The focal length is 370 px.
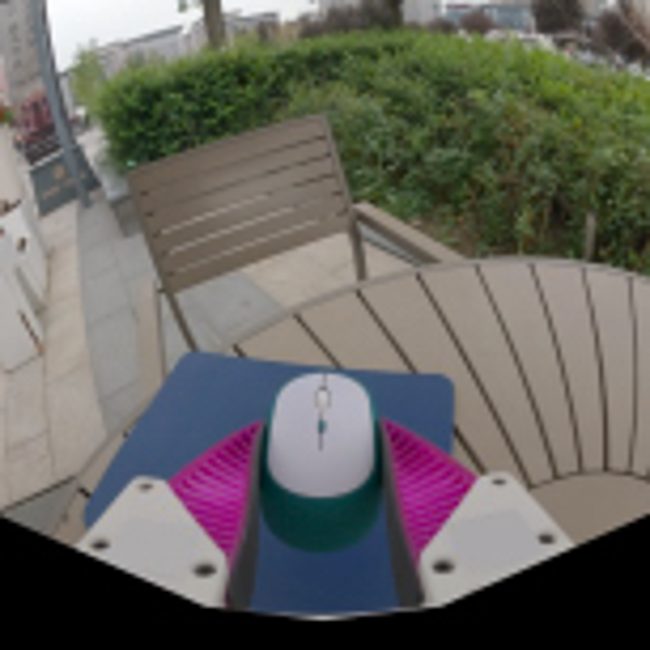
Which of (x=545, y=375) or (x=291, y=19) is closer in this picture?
(x=545, y=375)

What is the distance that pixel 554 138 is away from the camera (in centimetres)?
127.2

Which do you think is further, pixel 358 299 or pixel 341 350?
pixel 358 299

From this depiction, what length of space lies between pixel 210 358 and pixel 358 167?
6.582ft

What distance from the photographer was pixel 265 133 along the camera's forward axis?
2.399 ft

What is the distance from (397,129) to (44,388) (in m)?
2.333

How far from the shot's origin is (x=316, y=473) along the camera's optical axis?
0.128m

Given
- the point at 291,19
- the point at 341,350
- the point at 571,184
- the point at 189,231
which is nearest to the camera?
the point at 341,350

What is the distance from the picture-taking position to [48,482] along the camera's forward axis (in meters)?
0.971

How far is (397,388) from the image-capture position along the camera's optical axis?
0.291 metres

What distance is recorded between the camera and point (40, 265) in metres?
2.051

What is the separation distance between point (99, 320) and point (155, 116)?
1.642 metres

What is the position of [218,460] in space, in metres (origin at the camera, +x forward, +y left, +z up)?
(0.122, 0.037, -0.049)

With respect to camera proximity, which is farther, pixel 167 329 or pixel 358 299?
pixel 167 329

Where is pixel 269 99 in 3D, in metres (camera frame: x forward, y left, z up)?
(2.710, 0.473, 1.890)

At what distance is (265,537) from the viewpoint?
212 mm

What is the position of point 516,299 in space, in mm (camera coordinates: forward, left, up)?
(349, -198, 22)

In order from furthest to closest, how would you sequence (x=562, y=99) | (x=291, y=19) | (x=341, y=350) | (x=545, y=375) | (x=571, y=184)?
(x=291, y=19) → (x=562, y=99) → (x=571, y=184) → (x=341, y=350) → (x=545, y=375)

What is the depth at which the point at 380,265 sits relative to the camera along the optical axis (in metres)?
1.734

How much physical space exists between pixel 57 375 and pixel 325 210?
1.460 meters

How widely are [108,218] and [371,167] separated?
229.5 cm

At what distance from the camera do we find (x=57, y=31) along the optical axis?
233.5 centimetres

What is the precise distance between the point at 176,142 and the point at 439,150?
1965 millimetres
